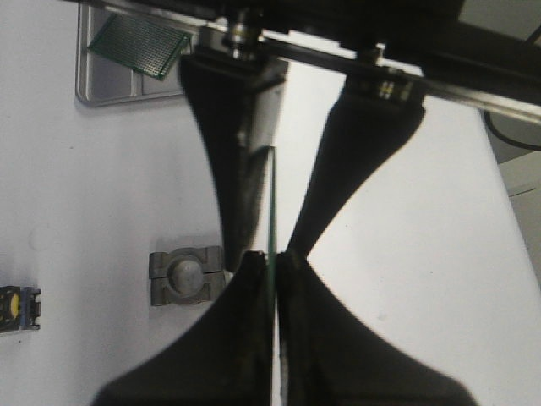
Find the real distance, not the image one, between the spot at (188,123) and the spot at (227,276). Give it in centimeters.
approximately 13.2 cm
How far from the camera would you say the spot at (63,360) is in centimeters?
approximately 29.4 cm
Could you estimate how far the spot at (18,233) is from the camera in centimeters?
approximately 32.6 cm
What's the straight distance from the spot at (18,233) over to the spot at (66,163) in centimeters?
approximately 6.5 cm
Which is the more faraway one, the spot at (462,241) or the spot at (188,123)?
the spot at (188,123)
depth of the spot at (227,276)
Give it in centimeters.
approximately 30.3 cm
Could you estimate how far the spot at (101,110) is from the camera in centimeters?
approximately 35.7 cm
